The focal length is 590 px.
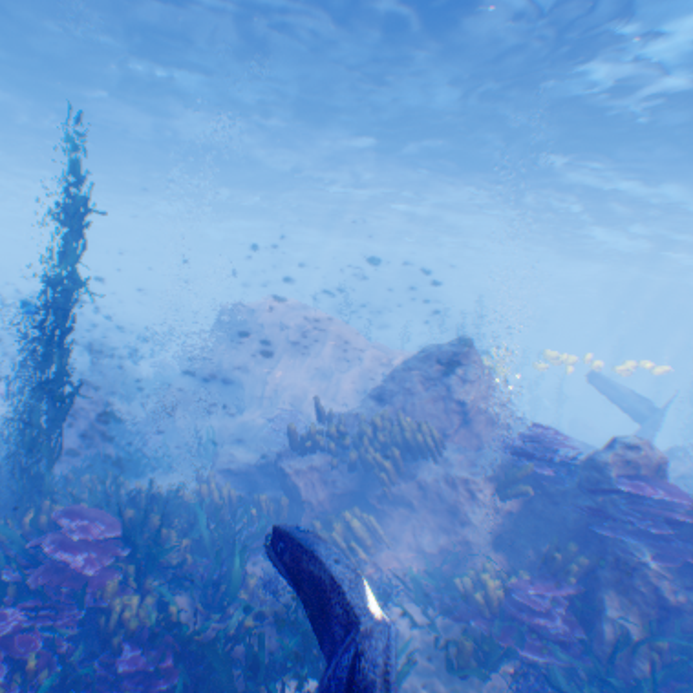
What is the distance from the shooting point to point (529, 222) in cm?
3563

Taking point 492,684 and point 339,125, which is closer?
point 492,684

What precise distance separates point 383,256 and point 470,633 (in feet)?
160

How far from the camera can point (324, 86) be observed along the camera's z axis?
63.6 feet

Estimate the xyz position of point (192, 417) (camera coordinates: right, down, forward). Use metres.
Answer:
(-5.53, 2.49, 20.27)

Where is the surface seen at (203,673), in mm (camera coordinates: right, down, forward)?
(-1806, 4035, 7202)

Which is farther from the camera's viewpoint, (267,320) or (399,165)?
(399,165)

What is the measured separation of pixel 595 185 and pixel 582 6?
14.5m

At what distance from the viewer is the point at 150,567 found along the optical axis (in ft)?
27.4

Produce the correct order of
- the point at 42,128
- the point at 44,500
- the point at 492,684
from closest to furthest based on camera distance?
1. the point at 492,684
2. the point at 44,500
3. the point at 42,128

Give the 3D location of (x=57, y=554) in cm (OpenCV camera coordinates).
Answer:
(-380, 271, 733)

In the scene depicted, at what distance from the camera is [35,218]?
186ft

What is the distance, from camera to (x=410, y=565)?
382 inches

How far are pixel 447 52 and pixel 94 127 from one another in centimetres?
1739

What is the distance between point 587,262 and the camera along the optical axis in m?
46.6

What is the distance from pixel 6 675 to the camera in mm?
6410

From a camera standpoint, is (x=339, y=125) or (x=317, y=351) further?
(x=339, y=125)

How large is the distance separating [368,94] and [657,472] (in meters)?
15.2

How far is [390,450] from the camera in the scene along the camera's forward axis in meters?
10.2

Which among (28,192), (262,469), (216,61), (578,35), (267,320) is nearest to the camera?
(262,469)

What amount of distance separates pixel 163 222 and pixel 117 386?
27.1m

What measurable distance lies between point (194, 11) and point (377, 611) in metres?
16.3

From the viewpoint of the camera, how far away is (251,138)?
25.3 metres
